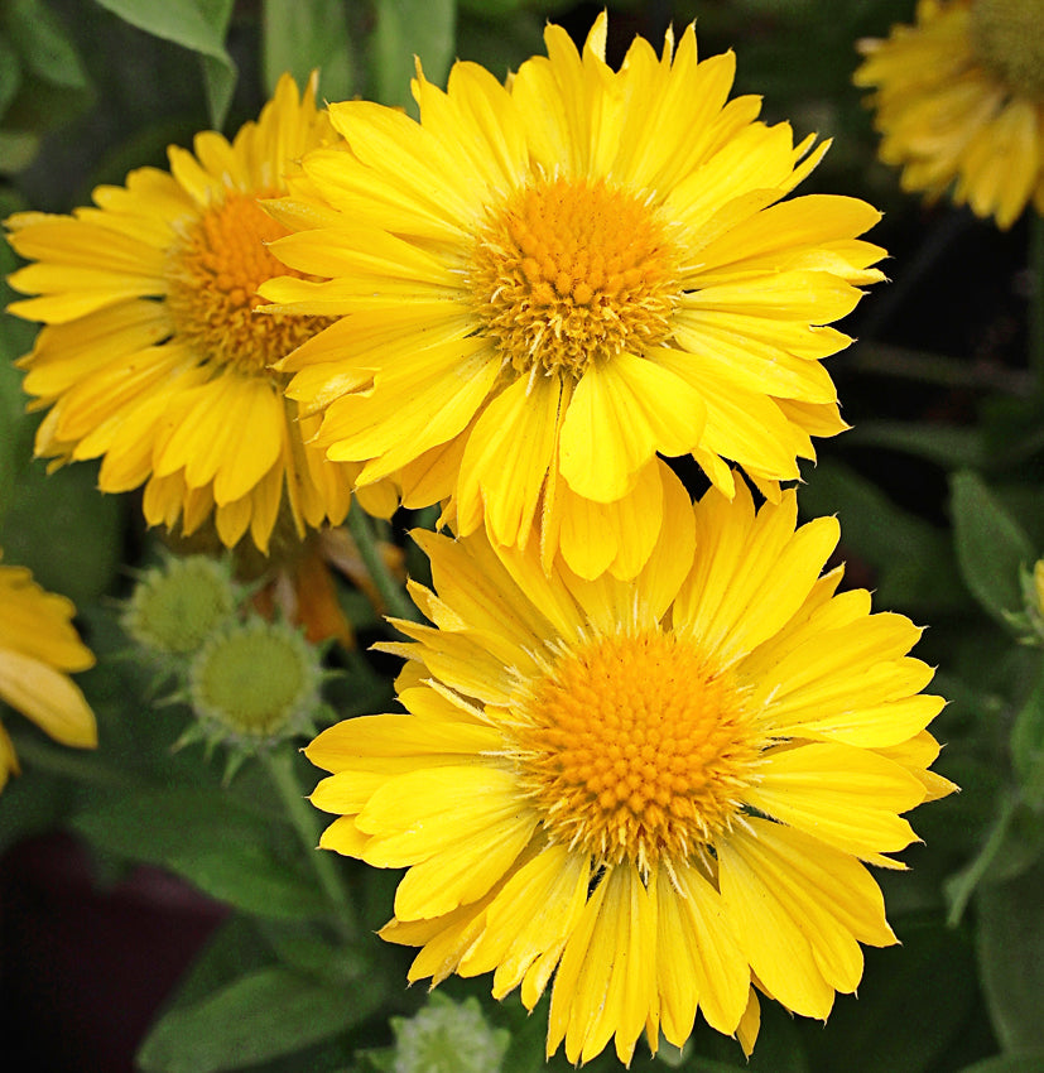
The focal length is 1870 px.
Operator: Can you tell how far the green stem at (x=311, y=837) is from the camera? I need it in centimetres. Round it.
Robot: ~25 cm
Operator: What's the camera depth reading for the blurred leaf at (x=202, y=847)? I need it in centimetres. Round it.
Robot: ~27 cm
